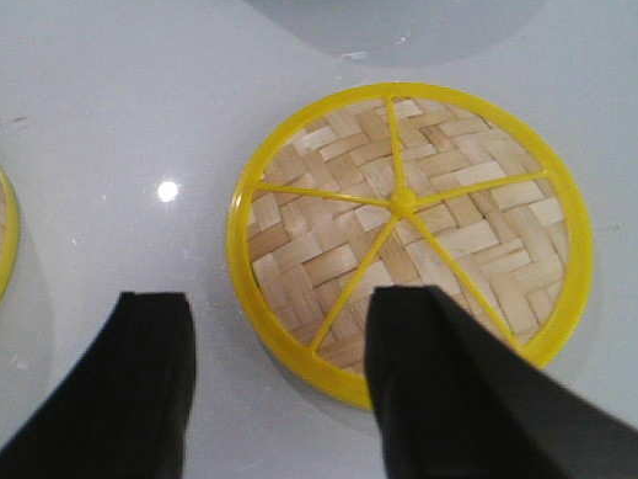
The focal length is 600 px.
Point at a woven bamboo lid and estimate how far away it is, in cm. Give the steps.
Location: (405, 184)
Edges: (232, 277), (580, 196)
Span in pixels = sqrt((580 - 232)**2 + (277 - 196)**2) = 357 px
Physical span ~ 22.0 cm
Depth = focal length * physical span / span in pixels = 600 * 22.0 / 357 = 37.0 cm
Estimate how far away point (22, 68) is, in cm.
50.7
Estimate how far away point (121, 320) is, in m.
0.10
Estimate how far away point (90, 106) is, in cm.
48.0
